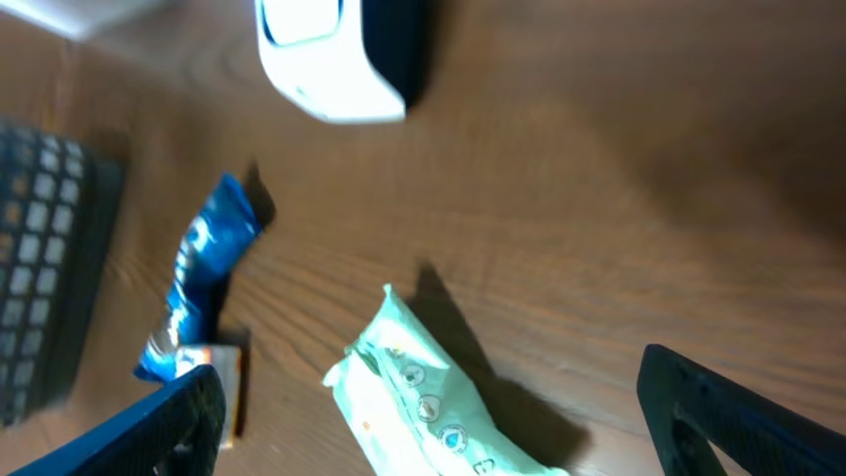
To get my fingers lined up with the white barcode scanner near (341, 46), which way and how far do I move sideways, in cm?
Should be 4.1 centimeters to the left.
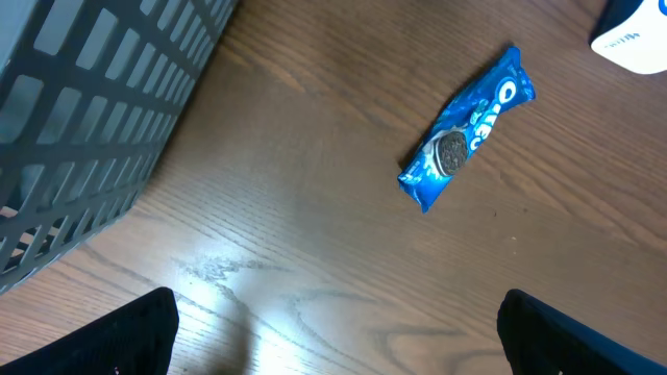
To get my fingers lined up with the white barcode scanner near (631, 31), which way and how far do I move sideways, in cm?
Should be 30.6 centimeters to the right.
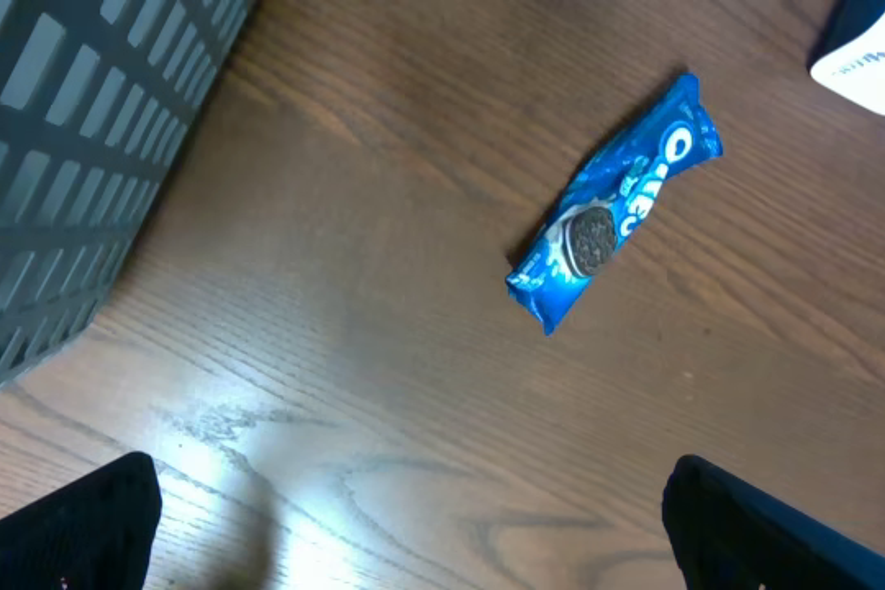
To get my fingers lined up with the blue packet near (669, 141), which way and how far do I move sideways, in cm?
Should be 16.7 centimeters to the right.
